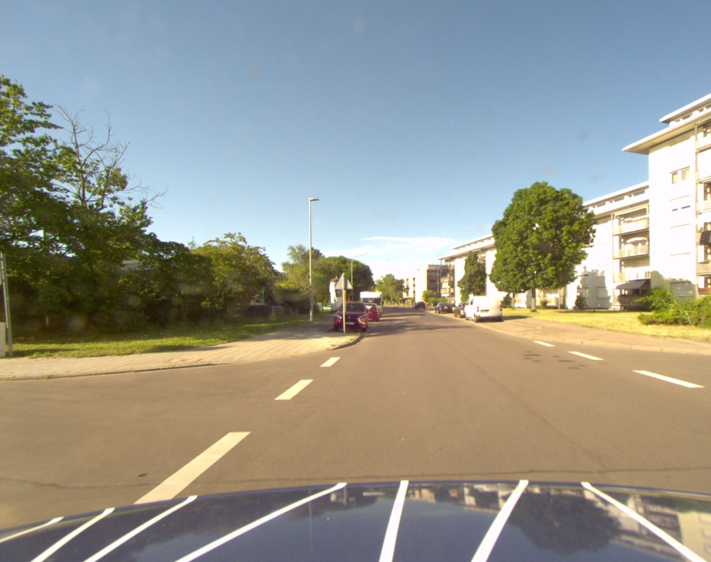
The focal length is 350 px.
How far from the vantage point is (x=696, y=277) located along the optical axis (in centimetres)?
2904

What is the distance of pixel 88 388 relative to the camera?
8.05 meters

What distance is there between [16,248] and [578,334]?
21402mm

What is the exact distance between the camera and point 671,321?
1367 cm

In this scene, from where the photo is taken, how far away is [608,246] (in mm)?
40663

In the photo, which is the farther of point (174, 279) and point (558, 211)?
point (558, 211)

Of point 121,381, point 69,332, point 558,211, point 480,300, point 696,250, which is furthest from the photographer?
point 696,250

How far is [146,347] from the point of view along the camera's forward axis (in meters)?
12.5

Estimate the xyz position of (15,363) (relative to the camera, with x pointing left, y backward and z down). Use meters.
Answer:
(9.36, -11.27, 2.37)

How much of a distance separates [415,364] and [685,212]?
124ft

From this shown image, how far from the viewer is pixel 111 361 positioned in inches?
429

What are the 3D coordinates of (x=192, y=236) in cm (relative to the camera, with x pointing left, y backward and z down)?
(1979, -4810, -540)

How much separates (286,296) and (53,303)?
23.7m

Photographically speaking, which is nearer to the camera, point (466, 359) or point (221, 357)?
point (466, 359)

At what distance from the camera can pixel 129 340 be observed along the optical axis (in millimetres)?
16014

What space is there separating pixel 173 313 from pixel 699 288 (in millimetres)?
41132

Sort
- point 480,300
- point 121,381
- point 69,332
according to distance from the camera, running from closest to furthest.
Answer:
1. point 121,381
2. point 69,332
3. point 480,300

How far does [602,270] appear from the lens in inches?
1628

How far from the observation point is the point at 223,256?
959 inches

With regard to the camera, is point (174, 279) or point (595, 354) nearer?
point (595, 354)

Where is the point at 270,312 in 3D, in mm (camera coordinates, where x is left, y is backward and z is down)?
(7383, -33329, 2947)

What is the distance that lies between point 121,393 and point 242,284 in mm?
20988

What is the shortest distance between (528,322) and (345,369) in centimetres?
1375
